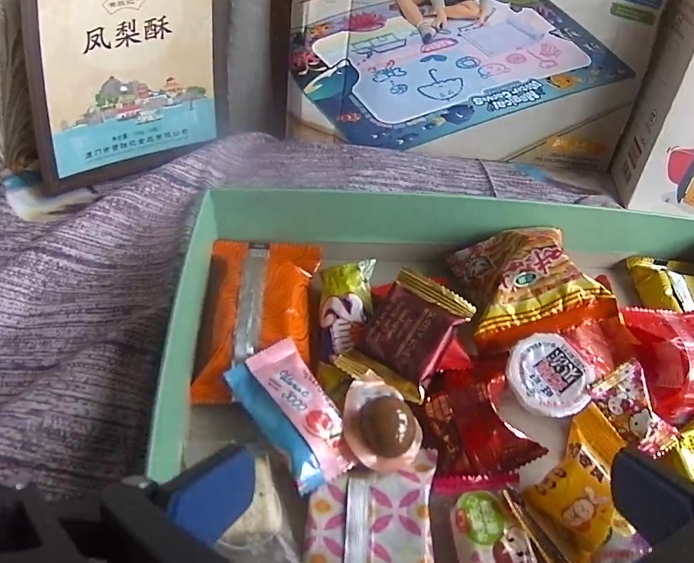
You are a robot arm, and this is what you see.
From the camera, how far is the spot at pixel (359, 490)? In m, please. I'd estimate 0.247 metres.
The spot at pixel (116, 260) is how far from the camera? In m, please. Roughly 0.368 metres from the viewpoint.
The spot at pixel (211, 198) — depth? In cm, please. Maybe 33.7 centimetres.
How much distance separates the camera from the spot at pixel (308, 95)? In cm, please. Roughly 44.7 centimetres from the viewpoint.
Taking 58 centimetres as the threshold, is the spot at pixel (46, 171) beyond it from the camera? No
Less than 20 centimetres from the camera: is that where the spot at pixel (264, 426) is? No
